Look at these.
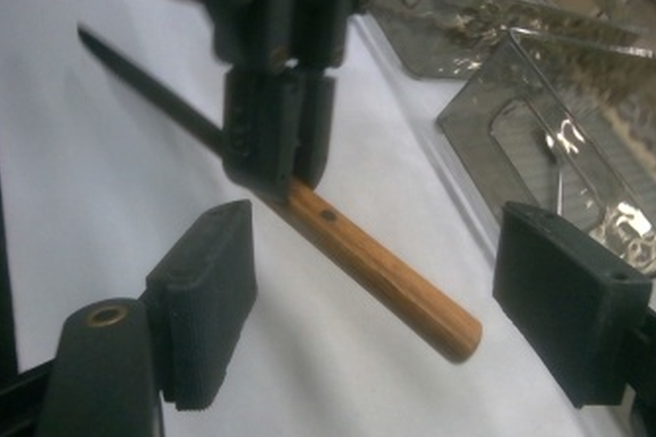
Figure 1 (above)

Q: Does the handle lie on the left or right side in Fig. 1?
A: right
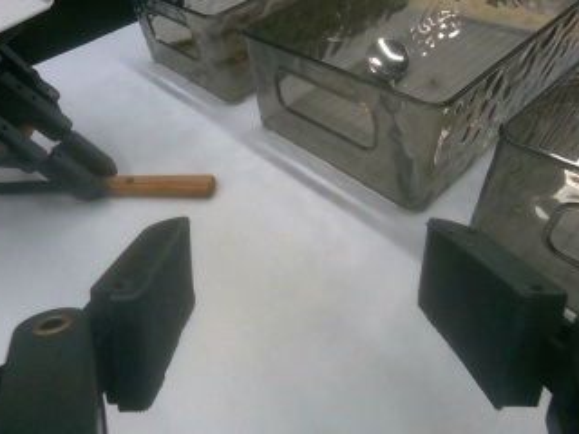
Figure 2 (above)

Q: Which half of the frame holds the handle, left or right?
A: left
